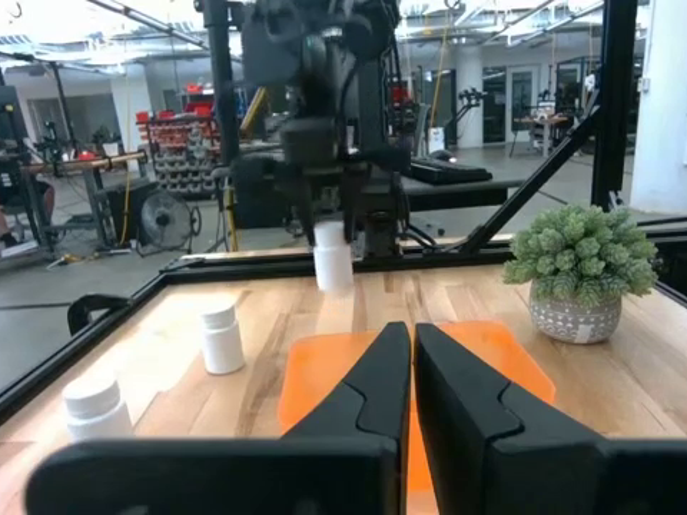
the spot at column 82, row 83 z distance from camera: 152.6 inches
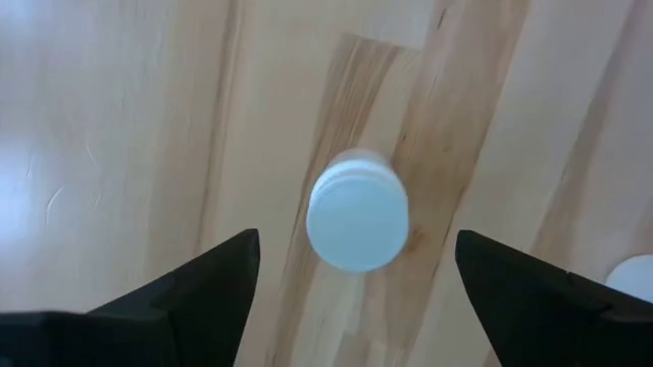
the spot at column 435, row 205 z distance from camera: 7.2 inches
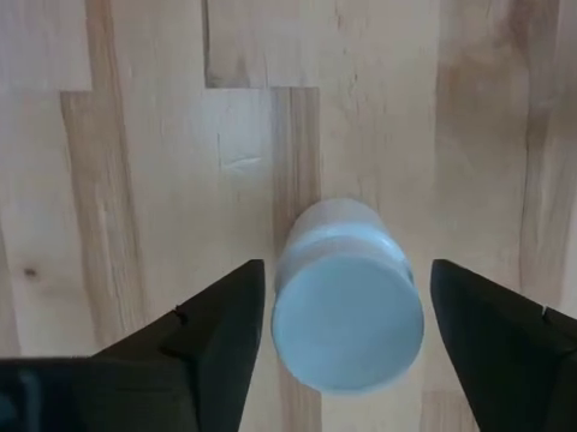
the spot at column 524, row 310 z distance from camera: 2.8 inches
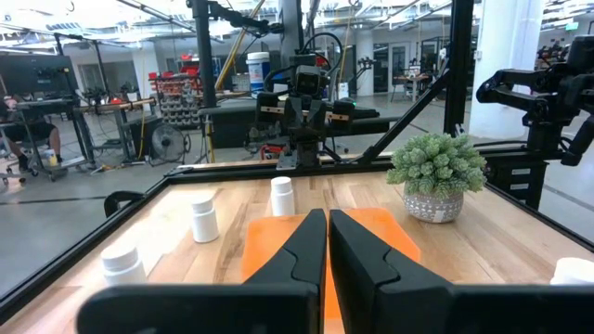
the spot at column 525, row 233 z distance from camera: 16.0 inches
